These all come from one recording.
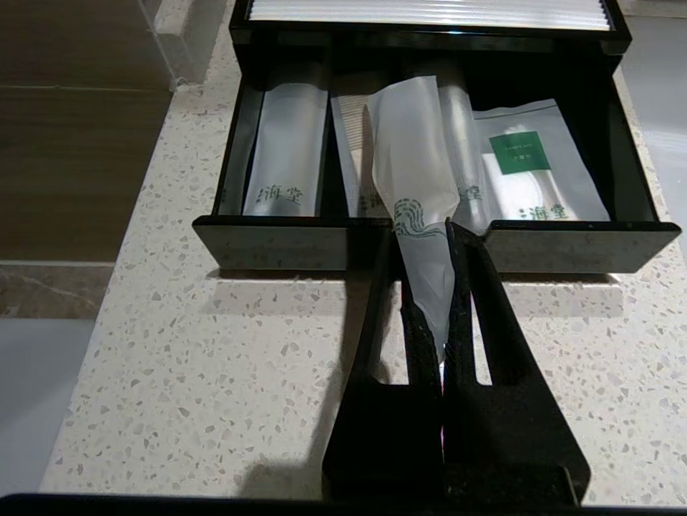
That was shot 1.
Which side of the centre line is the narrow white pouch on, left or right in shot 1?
right
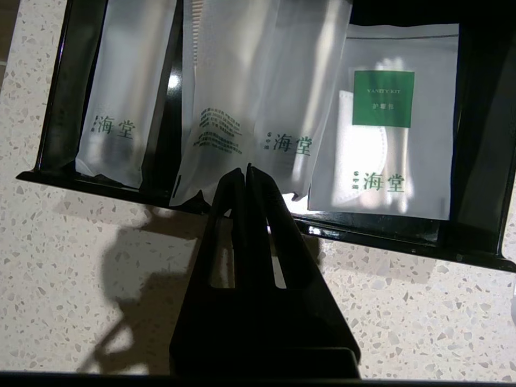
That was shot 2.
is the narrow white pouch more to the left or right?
left
